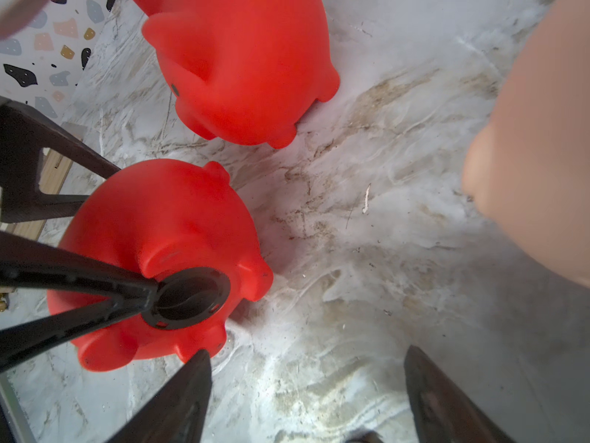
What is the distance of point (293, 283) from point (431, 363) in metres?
0.10

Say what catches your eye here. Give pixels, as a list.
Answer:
- black ring (188,299)

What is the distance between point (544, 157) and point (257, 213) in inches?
6.76

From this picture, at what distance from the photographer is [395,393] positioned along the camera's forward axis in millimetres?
130

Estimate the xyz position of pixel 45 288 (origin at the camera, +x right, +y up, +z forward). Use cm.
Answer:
(-8.5, -2.1, 9.0)

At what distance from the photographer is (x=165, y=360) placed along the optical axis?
0.707 feet

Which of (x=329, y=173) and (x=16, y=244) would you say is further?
(x=329, y=173)

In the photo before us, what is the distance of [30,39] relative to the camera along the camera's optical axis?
504 millimetres

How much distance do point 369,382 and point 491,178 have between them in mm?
115

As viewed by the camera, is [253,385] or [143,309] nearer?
[143,309]

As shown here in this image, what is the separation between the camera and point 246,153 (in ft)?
0.75

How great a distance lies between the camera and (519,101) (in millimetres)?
74

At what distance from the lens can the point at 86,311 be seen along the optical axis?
0.11 metres

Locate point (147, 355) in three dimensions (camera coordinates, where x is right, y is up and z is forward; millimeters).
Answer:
(-82, -70, 144)

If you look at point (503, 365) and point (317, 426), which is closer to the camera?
point (503, 365)

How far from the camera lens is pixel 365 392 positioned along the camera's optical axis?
137mm

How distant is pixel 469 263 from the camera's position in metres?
0.13

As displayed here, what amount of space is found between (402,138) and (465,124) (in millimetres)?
36
